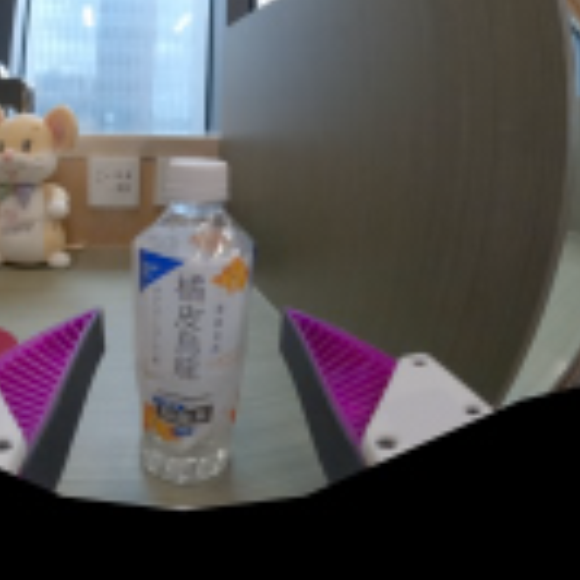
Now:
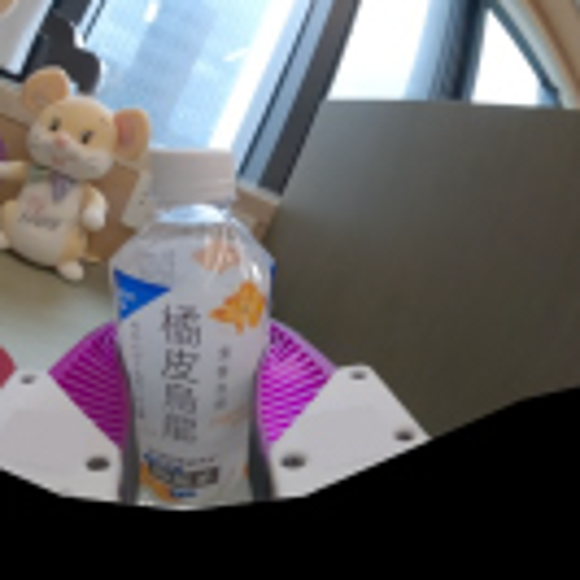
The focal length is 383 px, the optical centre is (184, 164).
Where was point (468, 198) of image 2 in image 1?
[338, 57]
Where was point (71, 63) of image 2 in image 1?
[1, 92]
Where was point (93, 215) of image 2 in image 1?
[57, 206]
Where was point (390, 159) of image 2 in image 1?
[276, 56]
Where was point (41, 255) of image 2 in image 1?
[29, 255]
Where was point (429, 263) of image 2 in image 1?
[329, 130]
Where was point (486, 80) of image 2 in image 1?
out of view
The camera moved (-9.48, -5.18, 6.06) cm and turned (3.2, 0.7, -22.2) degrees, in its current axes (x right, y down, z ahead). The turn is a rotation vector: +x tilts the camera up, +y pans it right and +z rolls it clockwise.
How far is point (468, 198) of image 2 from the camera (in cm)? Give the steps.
Same point in image 1: (338, 57)
Lens distortion: too large to triangulate
Depth ≈ 27.6 cm
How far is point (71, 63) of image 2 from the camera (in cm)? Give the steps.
Same point in image 1: (1, 92)
Lens distortion: too large to triangulate
Depth ≈ 60.4 cm
